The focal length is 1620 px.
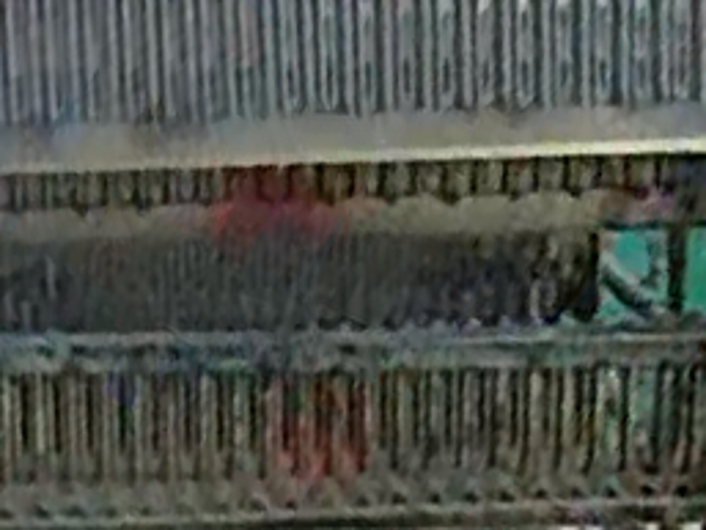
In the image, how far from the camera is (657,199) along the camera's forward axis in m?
0.732

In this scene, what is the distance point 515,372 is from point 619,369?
0.143ft

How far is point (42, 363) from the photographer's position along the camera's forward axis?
0.676 m

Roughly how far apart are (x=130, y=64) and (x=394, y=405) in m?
0.197

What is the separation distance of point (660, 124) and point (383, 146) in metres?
0.105

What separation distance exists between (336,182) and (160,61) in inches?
5.88

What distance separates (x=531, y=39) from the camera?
0.609 meters

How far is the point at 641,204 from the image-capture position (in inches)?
29.22

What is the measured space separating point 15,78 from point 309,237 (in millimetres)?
185

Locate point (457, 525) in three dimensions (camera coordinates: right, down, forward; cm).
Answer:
(4.9, 12.3, 77.8)

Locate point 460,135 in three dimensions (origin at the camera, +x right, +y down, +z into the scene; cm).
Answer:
(3.8, -4.6, 57.5)

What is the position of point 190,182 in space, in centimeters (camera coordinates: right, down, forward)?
(-7.2, -3.7, 71.7)

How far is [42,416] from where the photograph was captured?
68.1cm

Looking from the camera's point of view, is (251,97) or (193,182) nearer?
(251,97)

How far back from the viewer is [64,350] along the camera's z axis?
0.680 m

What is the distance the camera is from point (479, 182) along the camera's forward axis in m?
0.711

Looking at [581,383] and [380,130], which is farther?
[581,383]

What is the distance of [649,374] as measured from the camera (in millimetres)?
689

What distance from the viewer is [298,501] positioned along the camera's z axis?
64.3 cm

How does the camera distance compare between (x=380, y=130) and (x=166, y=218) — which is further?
(x=166, y=218)

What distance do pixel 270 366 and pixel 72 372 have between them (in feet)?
0.276
